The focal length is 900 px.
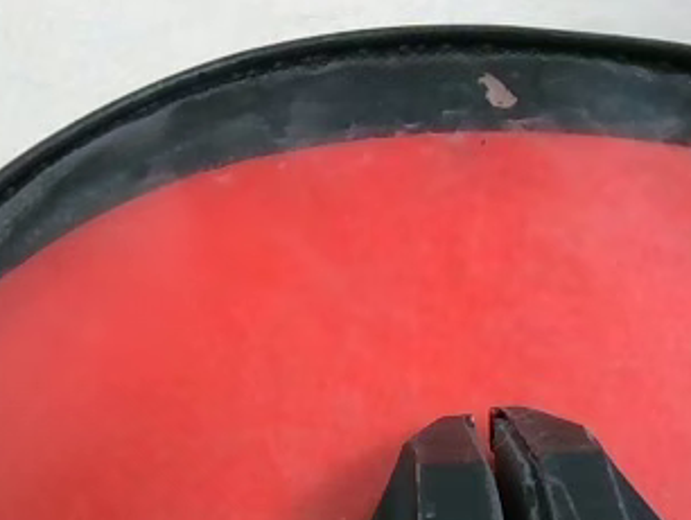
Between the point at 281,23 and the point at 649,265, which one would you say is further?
the point at 281,23

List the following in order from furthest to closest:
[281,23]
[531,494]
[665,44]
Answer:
[281,23], [665,44], [531,494]

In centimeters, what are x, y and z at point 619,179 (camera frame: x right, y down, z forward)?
(4.3, -1.2, 13.6)

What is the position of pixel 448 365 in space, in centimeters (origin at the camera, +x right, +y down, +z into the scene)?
(1.4, 1.4, 11.7)

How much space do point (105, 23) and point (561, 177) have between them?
111mm

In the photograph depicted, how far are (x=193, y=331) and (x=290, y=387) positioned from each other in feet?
0.053

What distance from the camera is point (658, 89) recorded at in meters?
0.143

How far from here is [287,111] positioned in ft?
0.476

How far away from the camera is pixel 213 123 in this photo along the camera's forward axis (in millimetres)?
144

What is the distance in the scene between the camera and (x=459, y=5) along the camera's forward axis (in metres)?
0.198

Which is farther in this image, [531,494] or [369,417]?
[369,417]

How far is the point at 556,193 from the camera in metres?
0.134

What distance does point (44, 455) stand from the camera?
108 millimetres

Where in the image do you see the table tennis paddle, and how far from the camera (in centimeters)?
[355,383], 11.5 centimeters

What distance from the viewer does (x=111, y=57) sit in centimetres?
18.8

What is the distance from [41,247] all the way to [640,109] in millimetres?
95

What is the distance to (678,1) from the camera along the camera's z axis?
198 millimetres

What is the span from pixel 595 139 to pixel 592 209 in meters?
0.015
